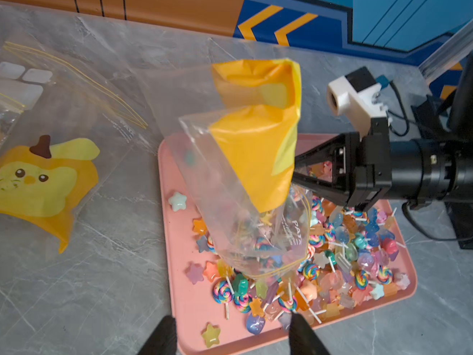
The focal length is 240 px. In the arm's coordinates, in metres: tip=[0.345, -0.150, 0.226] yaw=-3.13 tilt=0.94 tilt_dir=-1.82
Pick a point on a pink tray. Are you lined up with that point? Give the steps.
Pink tray: pixel (197, 311)
Where the gripper would land, going straight down: (174, 315)
Gap right in the image ≈ 0.025 m
Gap up in the image ≈ 0.004 m
Image right, in the arm's axes = (cos(yaw), sin(yaw)) = (cos(-3.13), sin(-3.13)) = (-1.000, -0.012)
Image up, in the arm's axes = (-sin(yaw), cos(yaw)) = (0.012, -1.000)
Move = gap right · image right + gap up · image up = 0.025 · (-1.000, -0.012) + 0.004 · (0.012, -1.000) = (-0.025, -0.004) m
New position = tip + move = (0.345, -0.150) + (-0.025, -0.004) = (0.320, -0.154) m
Distance to move = √((-0.025)² + (-0.004)²) = 0.025 m
Lined up (within 0.02 m)? 0.025 ≥ 0.02, so no
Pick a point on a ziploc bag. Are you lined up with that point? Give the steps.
Ziploc bag: pixel (223, 138)
Where the gripper would land, going straight down: (174, 315)
Gap right in the image ≈ -0.006 m, after correcting for the viewing angle (in raw pixels, the point is right of the landing spot)
Gap up in the image ≈ 0.080 m
Image right, in the arm's axes = (cos(yaw), sin(yaw)) = (cos(-3.13), sin(-3.13)) = (-1.000, -0.012)
Image up, in the arm's axes = (-sin(yaw), cos(yaw)) = (0.012, -1.000)
Move = gap right · image right + gap up · image up = -0.006 · (-1.000, -0.012) + 0.080 · (0.012, -1.000) = (0.007, -0.080) m
New position = tip + move = (0.345, -0.150) + (0.007, -0.080) = (0.352, -0.230) m
Distance to move = √(0.007² + (-0.080)²) = 0.080 m
Lined up (within 0.02 m)? 0.080 ≥ 0.02, so no
